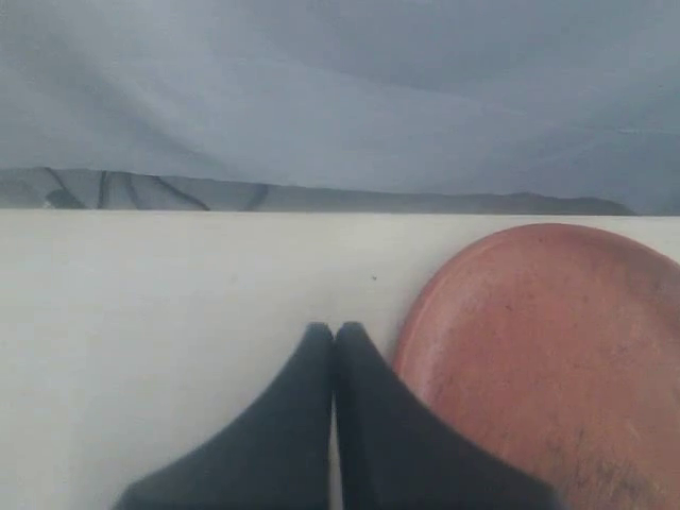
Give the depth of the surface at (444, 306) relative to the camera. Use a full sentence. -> The distance between the lens and the surface at (444, 306) is 21.2 centimeters.
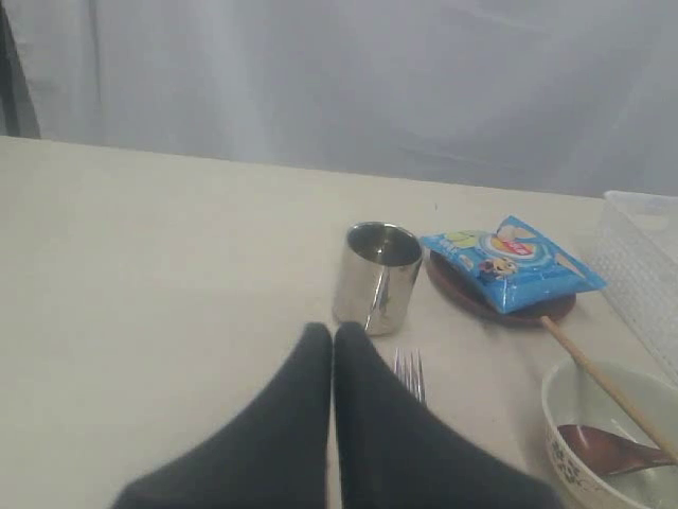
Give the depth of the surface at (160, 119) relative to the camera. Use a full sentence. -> The distance between the lens and the surface at (160, 119) is 103.3 centimeters.
